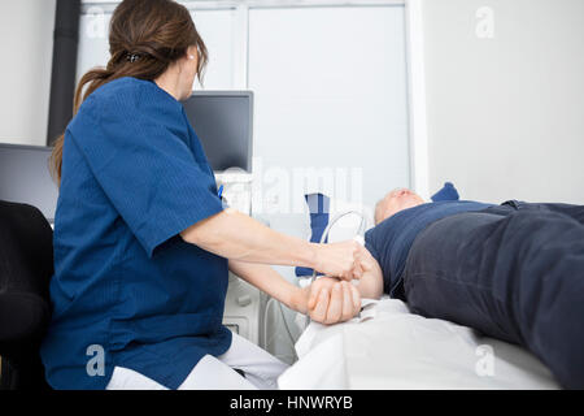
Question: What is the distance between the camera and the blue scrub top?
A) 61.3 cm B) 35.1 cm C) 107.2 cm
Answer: C

